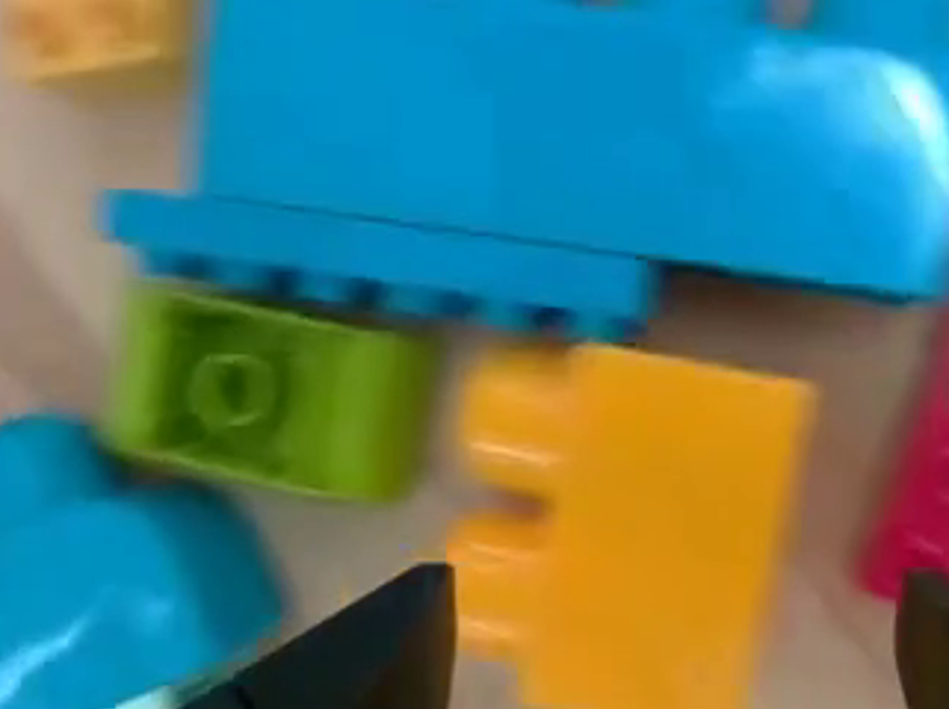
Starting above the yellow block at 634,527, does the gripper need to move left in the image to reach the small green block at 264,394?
yes
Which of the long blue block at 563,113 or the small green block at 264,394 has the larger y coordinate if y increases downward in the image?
the small green block
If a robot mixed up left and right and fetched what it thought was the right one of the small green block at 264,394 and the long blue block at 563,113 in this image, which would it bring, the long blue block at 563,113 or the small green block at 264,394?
the small green block
